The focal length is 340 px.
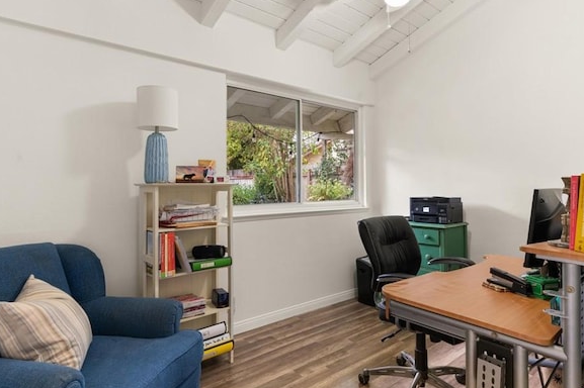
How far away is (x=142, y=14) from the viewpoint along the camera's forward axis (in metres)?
2.35

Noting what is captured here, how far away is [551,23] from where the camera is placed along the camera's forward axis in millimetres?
2900

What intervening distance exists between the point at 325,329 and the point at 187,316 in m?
1.26

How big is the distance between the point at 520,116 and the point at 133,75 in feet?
10.5

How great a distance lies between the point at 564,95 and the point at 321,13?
210 centimetres

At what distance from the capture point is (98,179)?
2.24m

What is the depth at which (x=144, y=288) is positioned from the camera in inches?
89.3

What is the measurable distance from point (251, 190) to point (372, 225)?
4.39 ft

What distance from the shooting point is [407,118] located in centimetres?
382

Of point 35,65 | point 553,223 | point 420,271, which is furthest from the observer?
point 420,271

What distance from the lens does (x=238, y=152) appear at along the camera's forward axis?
3097mm

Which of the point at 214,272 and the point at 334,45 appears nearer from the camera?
the point at 214,272

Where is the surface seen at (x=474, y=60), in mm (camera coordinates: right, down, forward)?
(1737, -1281, 3307)

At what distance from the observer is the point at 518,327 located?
1217 millimetres

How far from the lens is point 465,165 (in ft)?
11.1

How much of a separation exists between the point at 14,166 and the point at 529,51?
395 centimetres

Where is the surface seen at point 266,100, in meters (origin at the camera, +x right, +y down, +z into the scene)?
(-0.25, -0.91, 3.31)

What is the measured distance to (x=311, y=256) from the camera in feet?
11.4

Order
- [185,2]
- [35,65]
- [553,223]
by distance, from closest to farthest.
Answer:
[553,223] → [35,65] → [185,2]

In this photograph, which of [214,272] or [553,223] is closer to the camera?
[553,223]

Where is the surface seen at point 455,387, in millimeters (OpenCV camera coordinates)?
(984, 1164, 2084)

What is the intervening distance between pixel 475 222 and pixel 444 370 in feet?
5.53

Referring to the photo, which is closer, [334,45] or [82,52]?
[82,52]
